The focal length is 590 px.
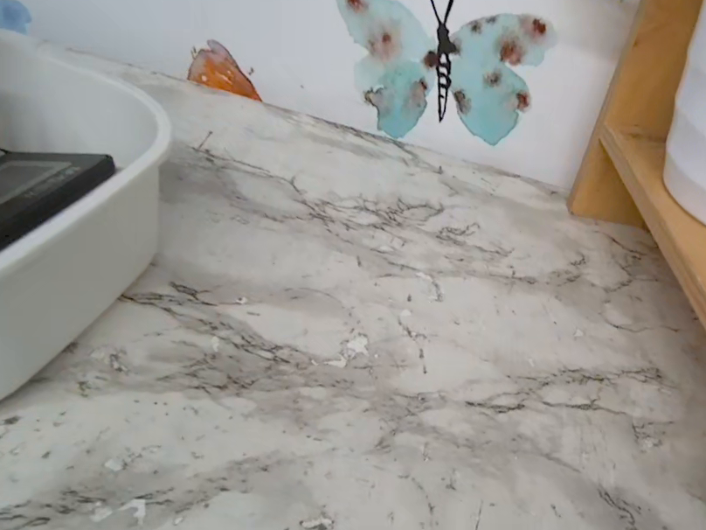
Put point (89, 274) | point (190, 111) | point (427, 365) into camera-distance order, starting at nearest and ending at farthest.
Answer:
point (89, 274)
point (427, 365)
point (190, 111)

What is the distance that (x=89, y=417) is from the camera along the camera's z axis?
0.258 meters

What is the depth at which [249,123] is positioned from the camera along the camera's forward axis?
0.449m

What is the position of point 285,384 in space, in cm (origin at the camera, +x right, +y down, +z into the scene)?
(-2.7, 5.0, 27.7)

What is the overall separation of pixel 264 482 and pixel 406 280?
0.141m

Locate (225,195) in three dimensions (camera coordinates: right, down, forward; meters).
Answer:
(-0.066, -0.035, 0.381)

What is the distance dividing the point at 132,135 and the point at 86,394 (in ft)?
0.383

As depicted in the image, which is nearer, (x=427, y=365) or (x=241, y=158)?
(x=427, y=365)

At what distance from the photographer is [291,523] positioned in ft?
0.746

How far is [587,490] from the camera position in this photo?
0.243 m

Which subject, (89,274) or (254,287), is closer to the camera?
(89,274)

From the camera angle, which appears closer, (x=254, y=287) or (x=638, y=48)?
(x=254, y=287)

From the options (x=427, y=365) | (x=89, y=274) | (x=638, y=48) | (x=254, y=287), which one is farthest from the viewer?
(x=638, y=48)

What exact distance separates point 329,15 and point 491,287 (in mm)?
221

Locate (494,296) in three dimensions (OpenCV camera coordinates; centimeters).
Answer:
(8.4, 1.7, 33.9)

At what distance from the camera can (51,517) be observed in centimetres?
22.7

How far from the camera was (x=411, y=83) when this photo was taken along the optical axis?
455 mm

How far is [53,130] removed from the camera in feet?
1.131

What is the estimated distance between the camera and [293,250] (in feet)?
1.152

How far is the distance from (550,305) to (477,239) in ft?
0.224

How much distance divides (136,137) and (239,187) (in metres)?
0.078

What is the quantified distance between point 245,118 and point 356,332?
204 mm

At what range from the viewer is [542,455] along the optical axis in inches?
10.07
